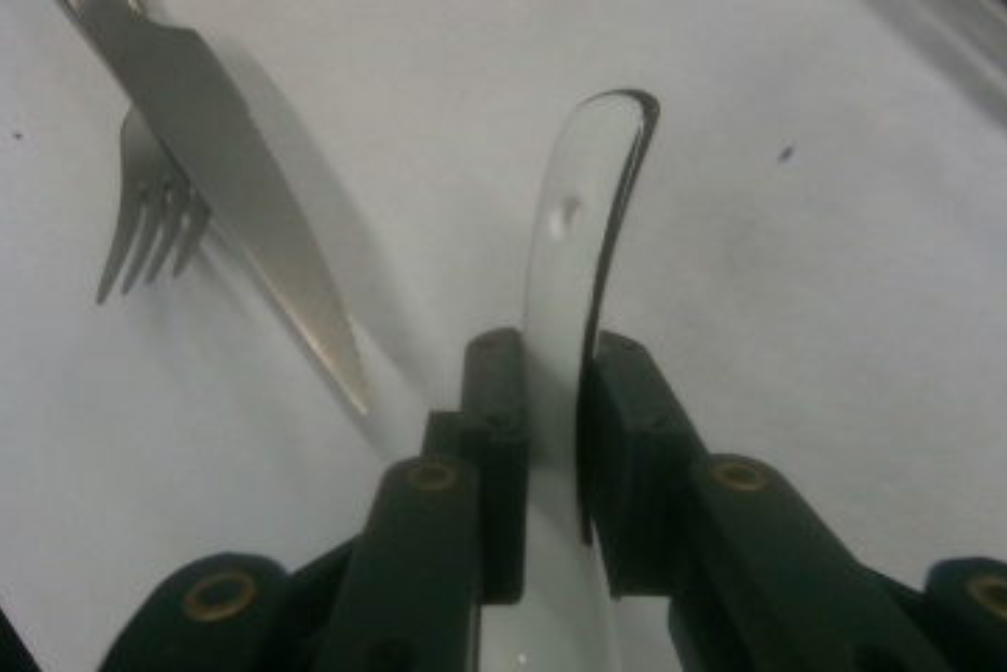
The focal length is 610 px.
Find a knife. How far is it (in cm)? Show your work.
Pixel: (158, 57)
Edge pixels: (210, 209), (276, 163)
Size in pixels = sqrt((276 - 210)^2 + (209 - 163)^2) = 80 px
Real size: about 1.8 cm
Depth = focal length * real size / size in pixels = 610 * 1.8 / 80 = 13.7 cm
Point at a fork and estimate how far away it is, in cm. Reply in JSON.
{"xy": [163, 203], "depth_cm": 14.2}
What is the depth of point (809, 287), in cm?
13.8
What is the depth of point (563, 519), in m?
0.086
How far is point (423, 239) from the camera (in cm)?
14.3
